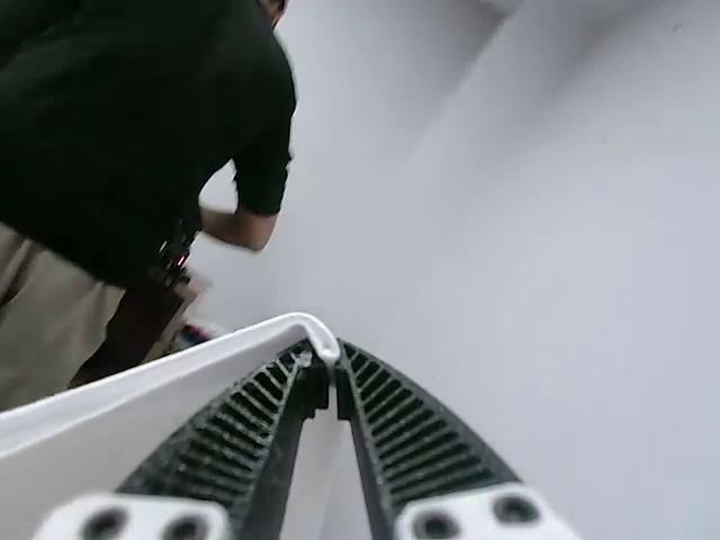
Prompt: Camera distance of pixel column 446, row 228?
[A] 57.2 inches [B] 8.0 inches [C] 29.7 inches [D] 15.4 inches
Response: A

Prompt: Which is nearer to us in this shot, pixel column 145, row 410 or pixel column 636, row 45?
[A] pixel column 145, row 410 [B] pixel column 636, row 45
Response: A

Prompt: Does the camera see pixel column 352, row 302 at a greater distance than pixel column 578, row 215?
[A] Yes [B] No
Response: A

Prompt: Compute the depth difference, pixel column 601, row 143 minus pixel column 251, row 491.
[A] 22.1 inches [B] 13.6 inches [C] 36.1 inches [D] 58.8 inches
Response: C

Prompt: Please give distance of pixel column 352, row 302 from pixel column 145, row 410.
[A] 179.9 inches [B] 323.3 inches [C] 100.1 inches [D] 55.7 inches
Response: D

